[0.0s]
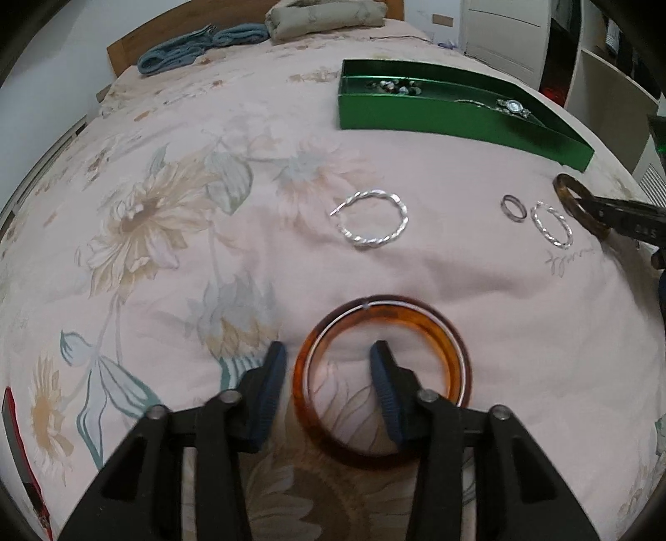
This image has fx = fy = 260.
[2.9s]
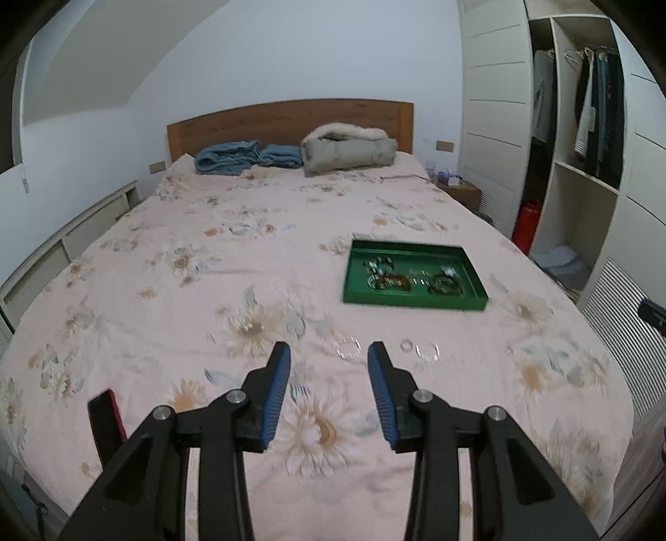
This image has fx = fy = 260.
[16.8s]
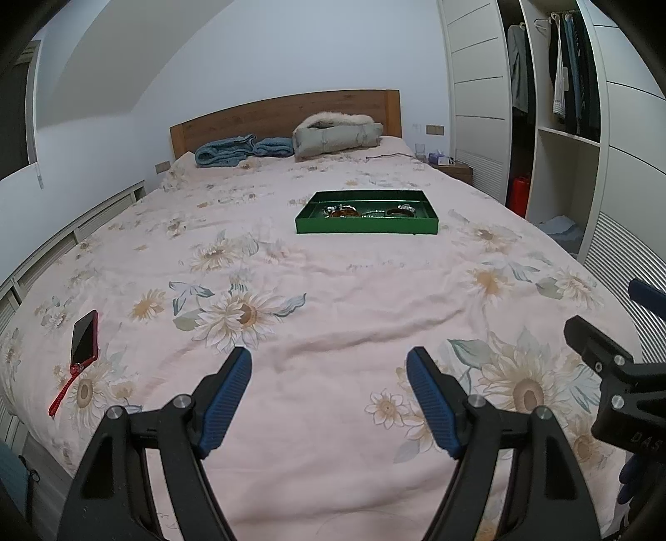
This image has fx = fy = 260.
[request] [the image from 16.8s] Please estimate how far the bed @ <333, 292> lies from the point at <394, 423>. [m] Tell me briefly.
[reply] Roughly 0.205 m in a straight line.
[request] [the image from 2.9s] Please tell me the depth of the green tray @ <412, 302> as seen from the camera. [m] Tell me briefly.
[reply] 0.474 m, roughly.
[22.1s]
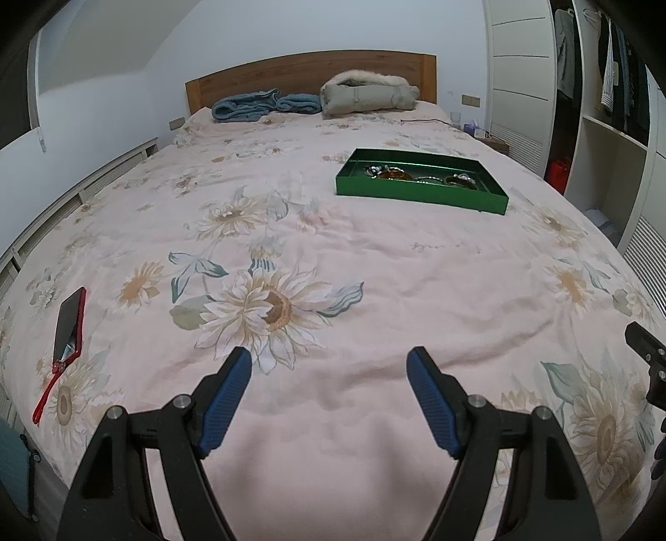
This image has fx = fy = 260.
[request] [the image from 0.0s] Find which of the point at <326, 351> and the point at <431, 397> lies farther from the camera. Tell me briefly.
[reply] the point at <326, 351>
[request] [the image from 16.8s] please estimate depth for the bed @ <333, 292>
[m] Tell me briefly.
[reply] I'd say 0.362 m.
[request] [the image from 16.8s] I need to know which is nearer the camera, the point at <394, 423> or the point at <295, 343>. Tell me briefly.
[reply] The point at <394, 423>.
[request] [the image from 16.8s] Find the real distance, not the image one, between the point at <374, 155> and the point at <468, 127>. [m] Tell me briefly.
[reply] 0.945 m or so.
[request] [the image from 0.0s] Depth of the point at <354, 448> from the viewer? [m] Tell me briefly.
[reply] 0.079 m, roughly.
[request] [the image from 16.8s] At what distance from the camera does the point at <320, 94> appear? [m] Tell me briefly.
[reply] It's roughly 1.551 m from the lens.
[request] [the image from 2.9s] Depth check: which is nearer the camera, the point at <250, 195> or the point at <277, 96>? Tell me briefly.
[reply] The point at <250, 195> is nearer the lens.
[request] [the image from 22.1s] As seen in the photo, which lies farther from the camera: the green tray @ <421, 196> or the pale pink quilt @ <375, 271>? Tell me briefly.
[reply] I'd go with the green tray.
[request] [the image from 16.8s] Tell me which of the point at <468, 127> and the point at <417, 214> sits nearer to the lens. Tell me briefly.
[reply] I'd say the point at <417, 214>.
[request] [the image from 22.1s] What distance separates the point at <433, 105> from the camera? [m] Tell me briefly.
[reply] Close to 1.235 m.
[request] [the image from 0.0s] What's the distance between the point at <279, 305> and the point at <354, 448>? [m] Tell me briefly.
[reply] 0.067 m
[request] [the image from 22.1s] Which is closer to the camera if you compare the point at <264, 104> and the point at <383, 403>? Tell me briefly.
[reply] The nearer one is the point at <383, 403>.
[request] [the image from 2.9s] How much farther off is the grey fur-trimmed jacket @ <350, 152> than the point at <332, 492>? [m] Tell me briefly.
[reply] Roughly 1.058 m.
